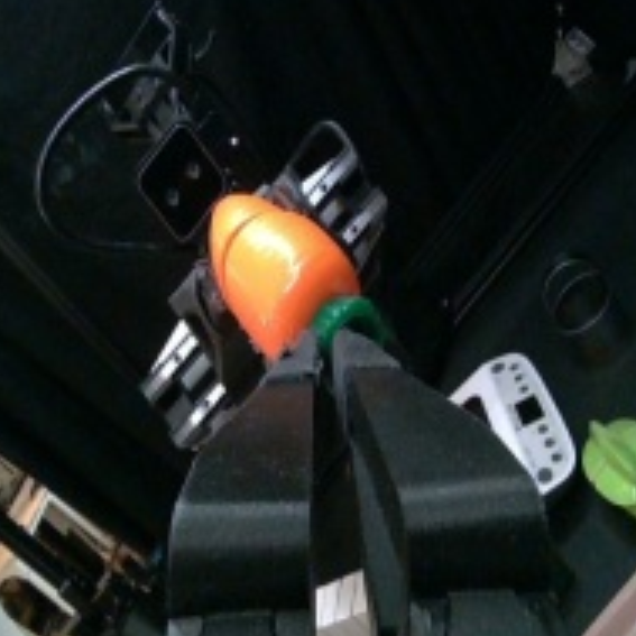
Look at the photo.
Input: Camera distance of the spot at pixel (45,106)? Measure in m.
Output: 0.704 metres
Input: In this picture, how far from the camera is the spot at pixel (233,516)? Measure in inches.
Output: 2.9 inches
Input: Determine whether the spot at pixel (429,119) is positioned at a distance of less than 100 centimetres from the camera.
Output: yes
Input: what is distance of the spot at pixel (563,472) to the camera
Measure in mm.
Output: 463 millimetres
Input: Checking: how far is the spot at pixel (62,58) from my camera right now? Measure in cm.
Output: 69.3 centimetres
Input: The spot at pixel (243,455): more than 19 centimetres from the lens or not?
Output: no
